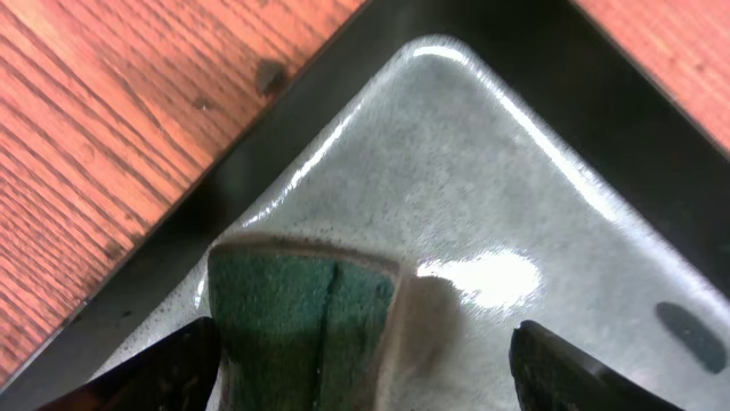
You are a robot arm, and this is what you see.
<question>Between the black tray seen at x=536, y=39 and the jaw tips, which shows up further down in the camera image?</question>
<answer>In the camera image, the jaw tips appear further down.</answer>
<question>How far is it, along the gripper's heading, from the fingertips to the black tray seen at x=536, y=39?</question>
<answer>Roughly 40 millimetres ahead of the tips.</answer>
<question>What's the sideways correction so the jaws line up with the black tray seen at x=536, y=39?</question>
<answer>That's 48 millimetres to the right.</answer>
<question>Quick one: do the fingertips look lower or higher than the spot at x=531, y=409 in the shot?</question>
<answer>In the shot, the fingertips appear higher than the spot at x=531, y=409.</answer>
